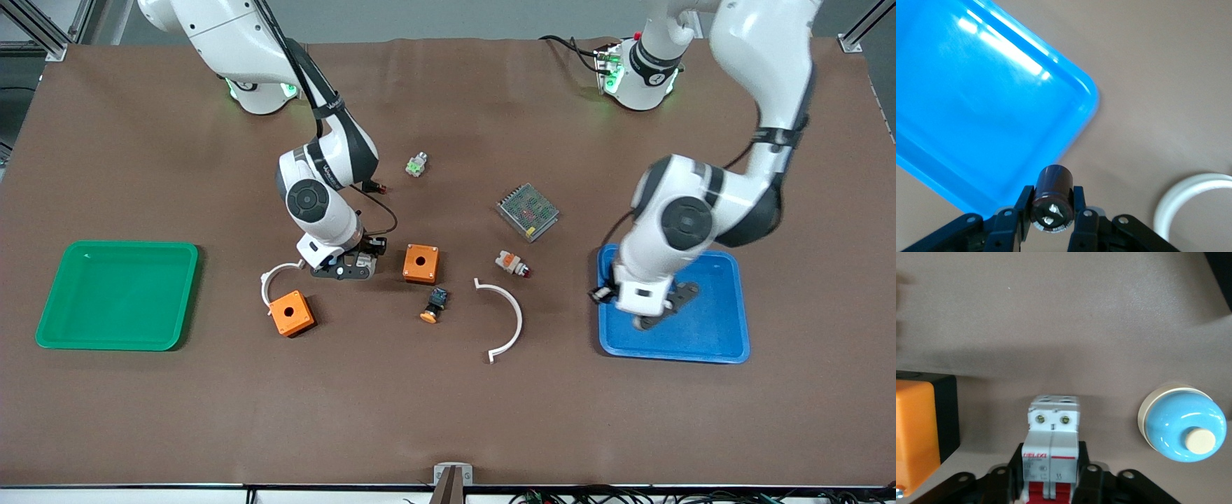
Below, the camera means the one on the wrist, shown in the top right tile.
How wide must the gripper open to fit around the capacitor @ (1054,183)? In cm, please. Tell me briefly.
In reality, the capacitor @ (1054,183) is 3 cm wide.
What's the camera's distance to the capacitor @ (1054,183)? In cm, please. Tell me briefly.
Relative to the camera, the capacitor @ (1054,183) sits at a depth of 14 cm.
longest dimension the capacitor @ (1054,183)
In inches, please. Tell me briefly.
The longest side of the capacitor @ (1054,183) is approximately 2 in.
